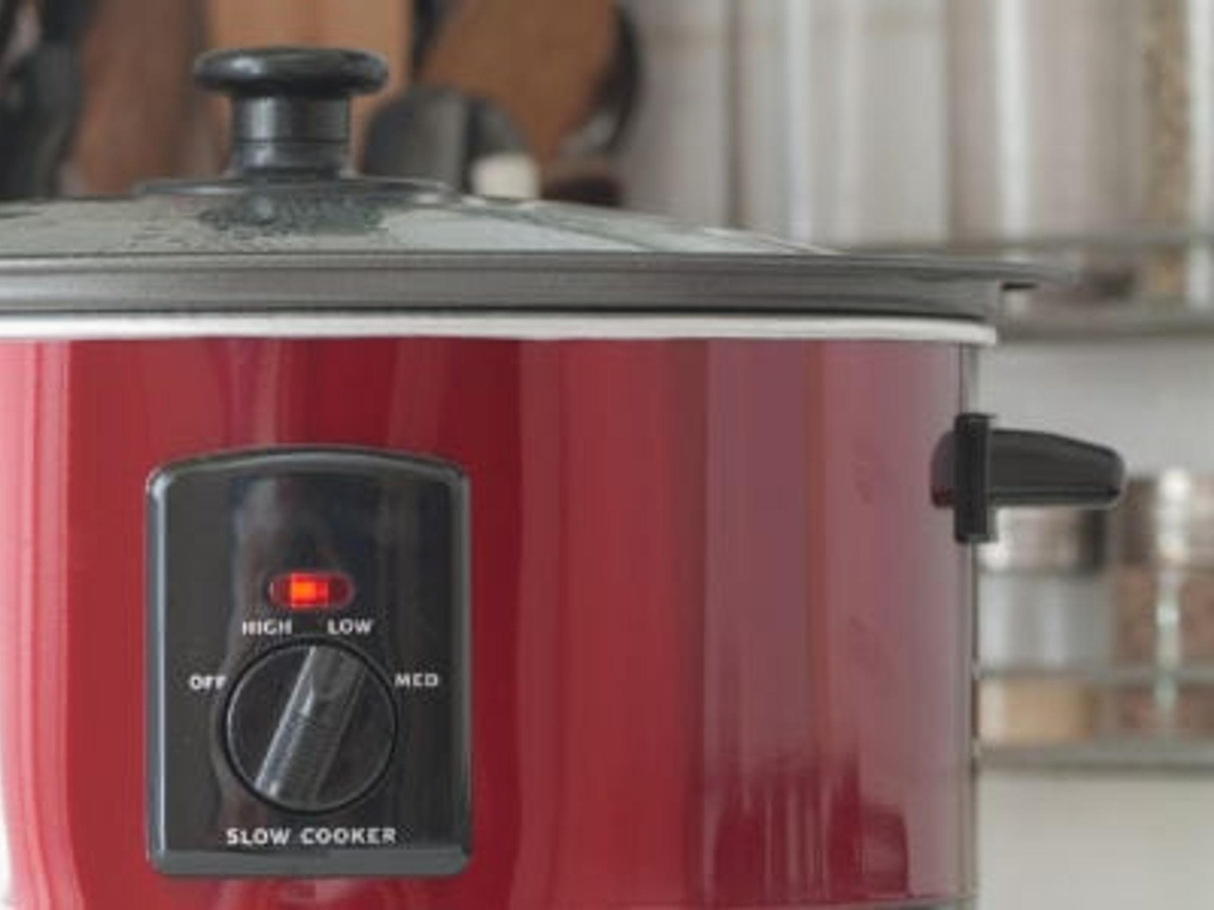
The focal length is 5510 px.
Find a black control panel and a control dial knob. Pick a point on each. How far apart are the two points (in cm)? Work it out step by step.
Black control panel: pixel (308, 667), depth ≈ 121.0 cm
Control dial knob: pixel (309, 727), depth ≈ 120.9 cm
Difference across the image ≈ 1.3 cm
Depth difference = 121.0 - 120.9 = 0.1 cm
Total distance = sqrt(difference across the image^2 + depth difference^2) = sqrt(1.3^2 + 0.1^2) = 1.3 cm
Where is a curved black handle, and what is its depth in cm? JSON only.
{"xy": [1018, 474], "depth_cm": 130.4}
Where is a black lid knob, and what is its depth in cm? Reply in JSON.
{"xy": [289, 104], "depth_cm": 131.2}
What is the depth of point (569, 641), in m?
1.230
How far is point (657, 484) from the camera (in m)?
1.238
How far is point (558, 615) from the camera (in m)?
1.229
